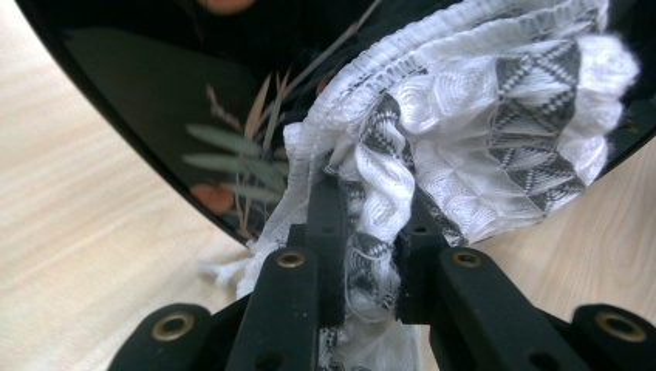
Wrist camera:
Operator: Guess how far the cloth @ (464, 132) is from the lens.
A) 3 centimeters B) 9 centimeters C) 5 centimeters
Robot: B
Operator: How much distance lies between the cloth @ (464, 132) and the spot at (554, 186), point to point? Report lengths in cm.
Robot: 3 centimeters.
Operator: How far apart are the spot at (373, 67) and the spot at (548, 61) in real space, point to point?
A) 7 centimeters B) 4 centimeters C) 2 centimeters D) 1 centimeter
Robot: B
Operator: Straight-line distance, the spot at (554, 231) to the spot at (533, 198)?
A) 12 centimeters B) 6 centimeters
Robot: A
Operator: The spot at (548, 61) closer than 3.8 centimeters to the lens?
A) Yes B) No
Robot: B
Operator: So how far away from us is the spot at (554, 231) in this picture?
A) 19 centimeters B) 11 centimeters
Robot: A
